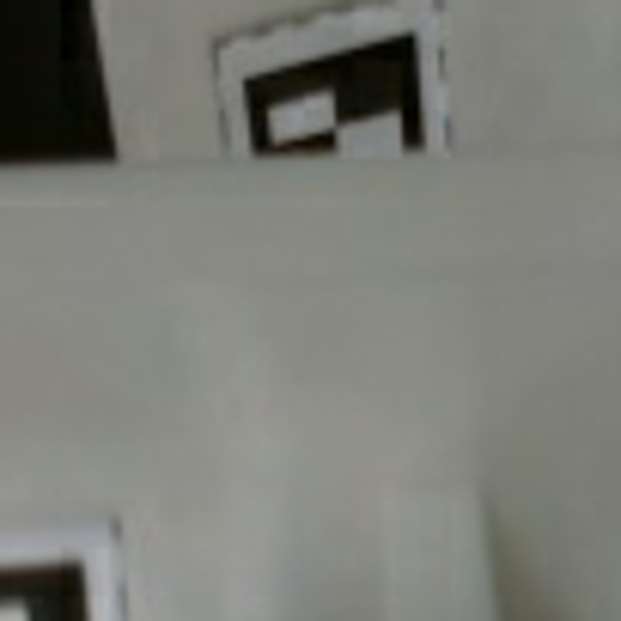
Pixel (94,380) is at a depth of 7 centimeters.
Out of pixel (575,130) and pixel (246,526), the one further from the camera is pixel (575,130).
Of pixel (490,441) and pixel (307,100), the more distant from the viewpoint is pixel (307,100).
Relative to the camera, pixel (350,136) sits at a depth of 11 centimeters.
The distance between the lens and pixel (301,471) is 7 centimeters.
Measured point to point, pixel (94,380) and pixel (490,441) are 3 centimeters apart.
